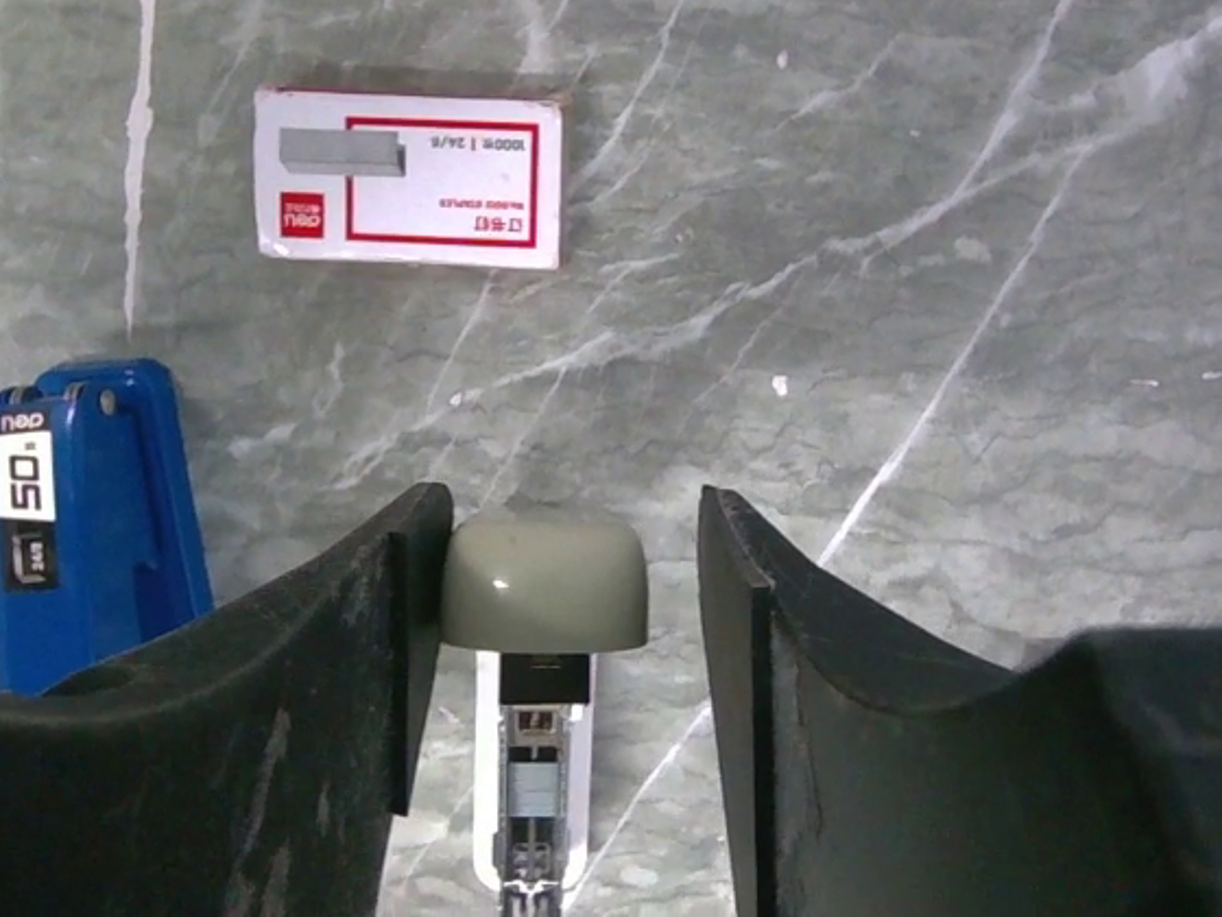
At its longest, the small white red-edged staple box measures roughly 6.8 cm.
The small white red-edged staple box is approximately 3.5 cm in width.
